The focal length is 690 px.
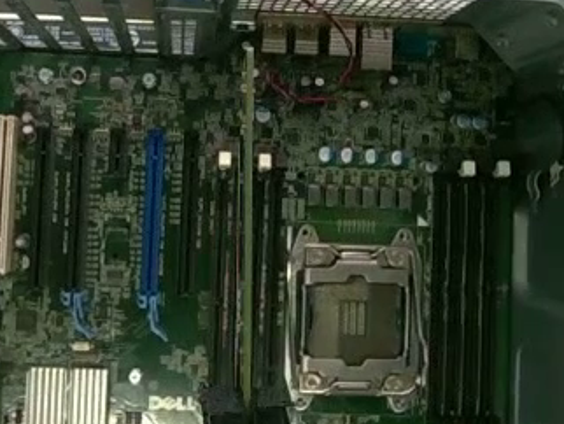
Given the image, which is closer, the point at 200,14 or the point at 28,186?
the point at 200,14

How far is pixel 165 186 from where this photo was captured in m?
0.383

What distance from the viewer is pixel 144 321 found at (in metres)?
0.384

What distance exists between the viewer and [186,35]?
0.323 metres

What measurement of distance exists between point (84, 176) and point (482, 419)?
0.854 ft

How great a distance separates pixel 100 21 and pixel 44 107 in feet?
0.300

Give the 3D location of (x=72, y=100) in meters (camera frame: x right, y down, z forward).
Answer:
(-0.118, -0.062, 0.376)

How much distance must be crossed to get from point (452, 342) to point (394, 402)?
0.047 m

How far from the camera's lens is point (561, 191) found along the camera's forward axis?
0.368 meters

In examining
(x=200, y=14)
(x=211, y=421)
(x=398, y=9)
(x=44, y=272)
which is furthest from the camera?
(x=44, y=272)

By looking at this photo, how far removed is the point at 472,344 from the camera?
41.0cm

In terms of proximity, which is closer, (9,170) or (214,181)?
(9,170)

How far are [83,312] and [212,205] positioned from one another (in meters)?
0.092

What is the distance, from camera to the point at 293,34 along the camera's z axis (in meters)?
0.381

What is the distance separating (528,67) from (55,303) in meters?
0.279

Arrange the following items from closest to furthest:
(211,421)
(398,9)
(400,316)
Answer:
(211,421), (398,9), (400,316)

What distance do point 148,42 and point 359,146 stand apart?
0.441ft

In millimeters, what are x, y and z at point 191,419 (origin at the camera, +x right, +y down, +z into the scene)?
(-51, 114, 389)

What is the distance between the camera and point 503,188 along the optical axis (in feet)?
1.343

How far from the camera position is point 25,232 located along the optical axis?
0.373 m

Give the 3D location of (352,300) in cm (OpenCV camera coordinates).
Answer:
(3.9, 4.9, 39.9)

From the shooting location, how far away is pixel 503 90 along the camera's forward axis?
41.3cm
